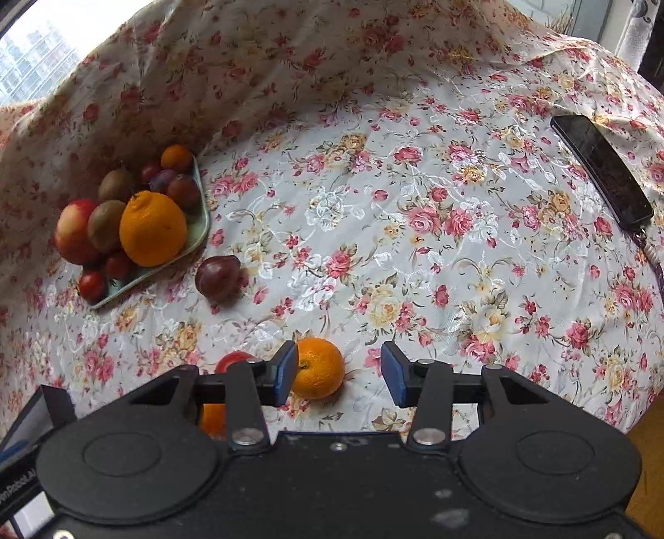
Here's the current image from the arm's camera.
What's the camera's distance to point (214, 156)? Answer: Around 32.0 cm.
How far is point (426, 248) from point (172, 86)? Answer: I get 30.6 cm.
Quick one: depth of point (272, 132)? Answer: It's roughly 32.1 cm from the lens.
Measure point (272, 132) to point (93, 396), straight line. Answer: That's roughly 35.4 cm.
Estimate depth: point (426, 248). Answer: It's roughly 24.6 cm from the lens.
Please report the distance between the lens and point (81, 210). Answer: It's about 24.0 cm away.
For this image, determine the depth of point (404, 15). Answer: It's 26.8 cm away.
